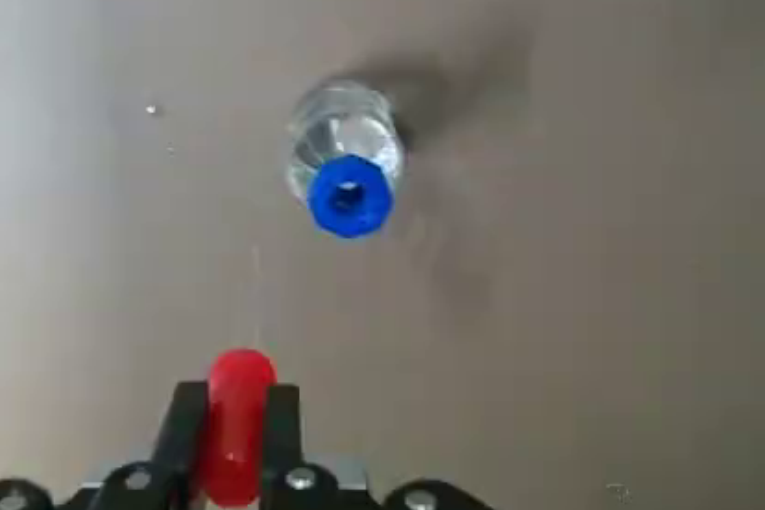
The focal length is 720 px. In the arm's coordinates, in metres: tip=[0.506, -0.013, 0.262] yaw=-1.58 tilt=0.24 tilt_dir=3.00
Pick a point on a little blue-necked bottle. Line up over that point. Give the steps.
Little blue-necked bottle: at (346, 152)
Going straight down, the gripper lands at: (240, 418)
Error right in the picture ≈ 0.033 m
Error up in the picture ≈ -0.003 m
Picture right, in the arm's axes = (cos(yaw), sin(yaw)) = (cos(-1.58), sin(-1.58)) = (-0.009, -1.000)
Picture up, in the arm's axes = (-sin(yaw), cos(yaw)) = (1.000, -0.009)
Move = error right × picture right + error up × picture up = 0.033 × (-0.009, -1.000) + (-0.003) × (1.000, -0.009) = (-0.003, -0.033) m
New position = tip + move = (0.506, -0.013) + (-0.003, -0.033) = (0.503, -0.046) m
Length of the move = √((-0.003)² + (-0.033)²) = 0.033 m
Already lined up (within 0.02 m)? 0.033 ≥ 0.02, so no
